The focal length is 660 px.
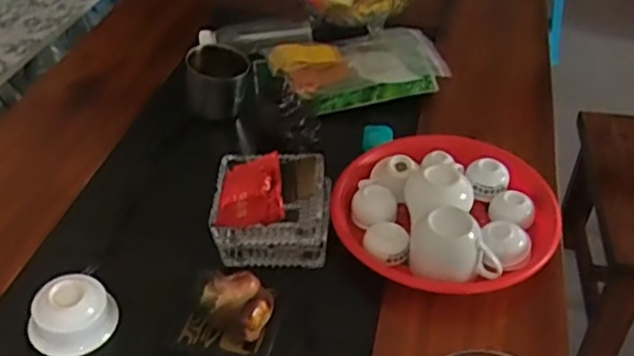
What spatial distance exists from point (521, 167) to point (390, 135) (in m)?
0.179

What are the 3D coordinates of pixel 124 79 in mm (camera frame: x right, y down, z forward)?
(-294, -151, 1016)

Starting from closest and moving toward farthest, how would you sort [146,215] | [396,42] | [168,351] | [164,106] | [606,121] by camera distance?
[168,351]
[146,215]
[164,106]
[396,42]
[606,121]

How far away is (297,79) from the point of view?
96.4 centimetres

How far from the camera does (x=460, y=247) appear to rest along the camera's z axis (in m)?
0.669

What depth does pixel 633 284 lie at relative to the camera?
46.65 inches

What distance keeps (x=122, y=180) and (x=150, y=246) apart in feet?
0.422

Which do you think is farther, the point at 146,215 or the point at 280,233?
the point at 146,215

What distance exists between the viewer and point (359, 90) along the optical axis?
925 mm

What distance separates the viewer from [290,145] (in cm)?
83.1

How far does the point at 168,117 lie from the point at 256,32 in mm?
248

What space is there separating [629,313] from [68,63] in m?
1.113

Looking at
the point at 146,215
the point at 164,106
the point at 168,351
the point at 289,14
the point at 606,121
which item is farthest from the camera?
the point at 606,121

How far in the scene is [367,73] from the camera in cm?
99.1

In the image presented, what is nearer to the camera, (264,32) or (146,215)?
(146,215)

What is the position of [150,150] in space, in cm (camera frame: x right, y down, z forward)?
(-21.9, -3.6, 87.9)

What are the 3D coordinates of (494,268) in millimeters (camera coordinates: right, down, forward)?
(187, 95, 689)

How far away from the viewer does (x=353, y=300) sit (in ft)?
2.257

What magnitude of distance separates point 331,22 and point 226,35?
167mm

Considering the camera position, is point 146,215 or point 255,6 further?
point 255,6

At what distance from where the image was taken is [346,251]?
70.5 centimetres

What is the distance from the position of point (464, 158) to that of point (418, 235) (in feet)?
0.584

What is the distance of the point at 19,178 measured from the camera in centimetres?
85.2
